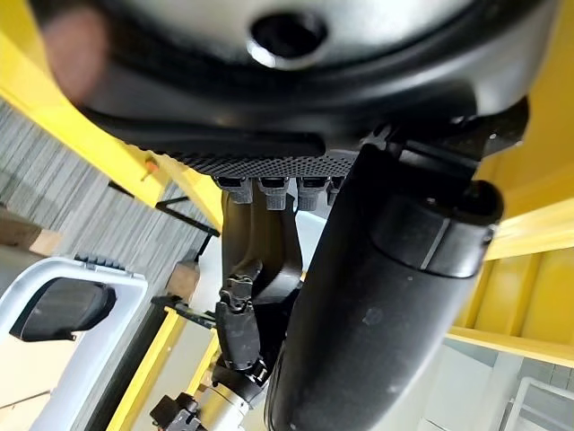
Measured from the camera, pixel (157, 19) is 4 cm away.
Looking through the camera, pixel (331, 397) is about 8 cm away.
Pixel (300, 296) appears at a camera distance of 8 cm.
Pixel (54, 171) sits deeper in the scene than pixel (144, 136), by 78 cm.
